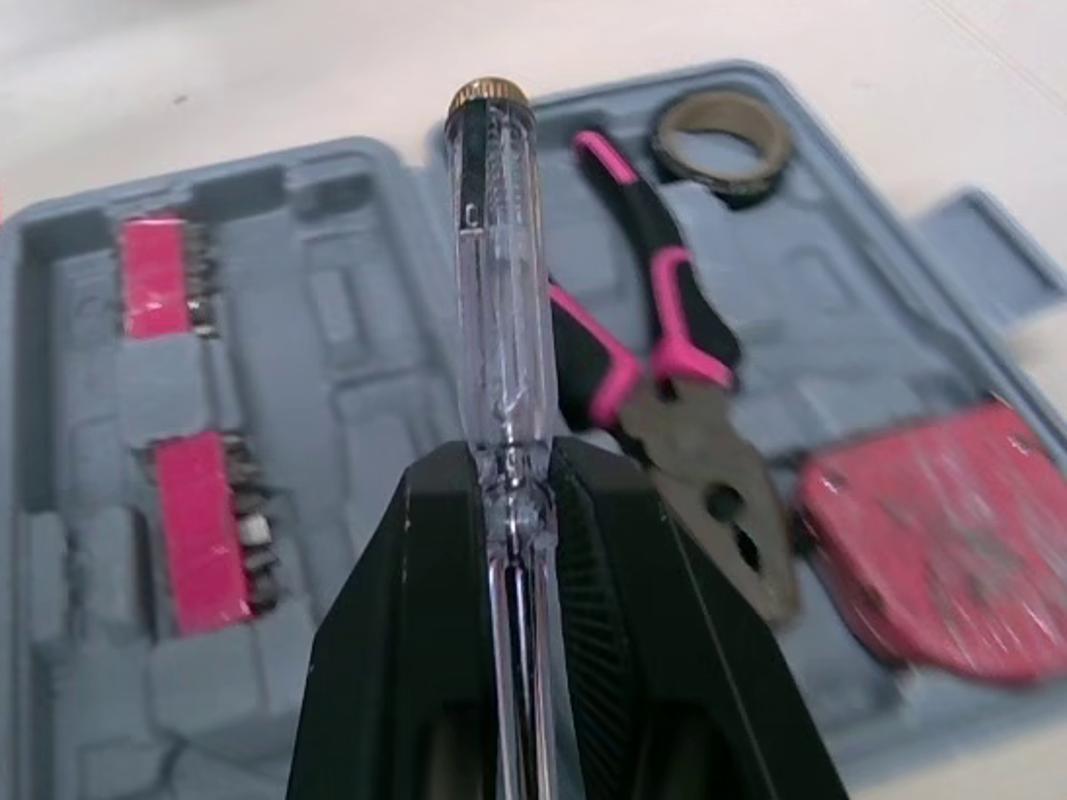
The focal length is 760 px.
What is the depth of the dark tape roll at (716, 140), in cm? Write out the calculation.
True size ~ 4.1 cm
Edge pixels: (660, 116), (784, 169)
Apparent size = sqrt((784 - 660)**2 + (169 - 116)**2) = 135 px
Depth = focal length * true size / apparent size = 760 * 4.1 / 135 = 23.1 cm
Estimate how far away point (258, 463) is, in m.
0.18
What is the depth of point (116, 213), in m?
0.22
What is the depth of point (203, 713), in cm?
15.4
